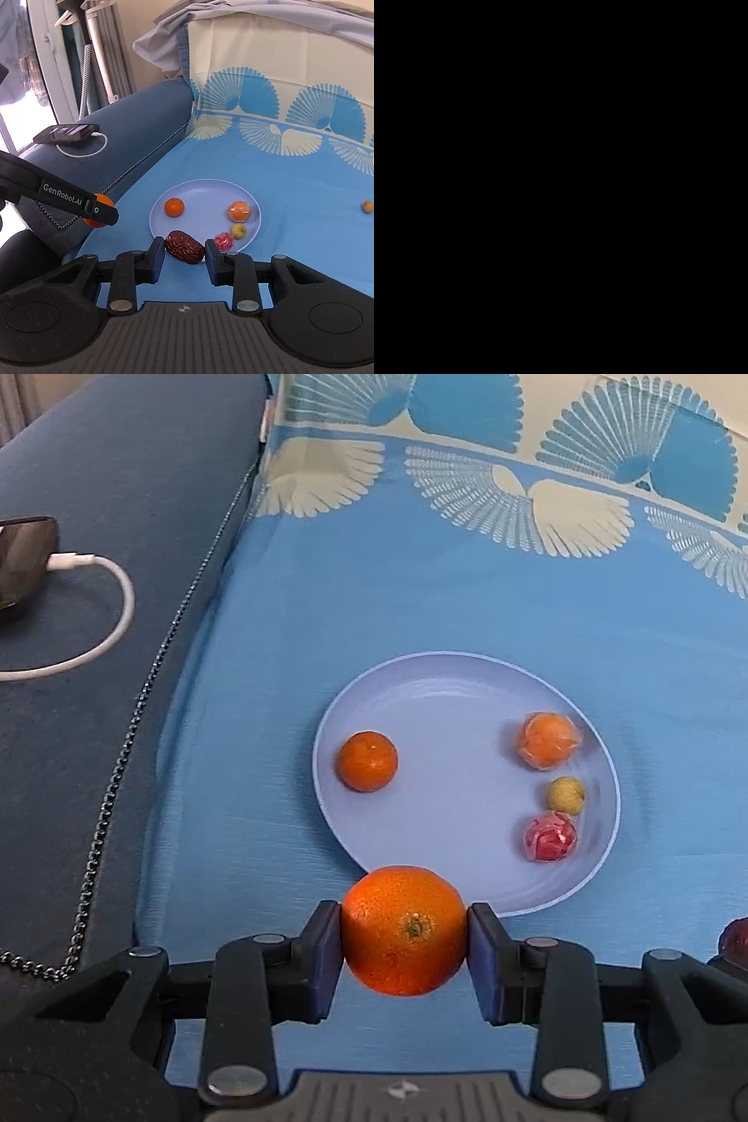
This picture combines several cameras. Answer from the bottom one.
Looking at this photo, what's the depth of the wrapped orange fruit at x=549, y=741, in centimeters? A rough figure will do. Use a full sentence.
The distance from the camera to the wrapped orange fruit at x=549, y=741 is 37 centimeters.
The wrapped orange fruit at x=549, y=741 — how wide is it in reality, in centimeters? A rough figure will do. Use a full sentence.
Side to side, the width of the wrapped orange fruit at x=549, y=741 is about 4 centimeters.
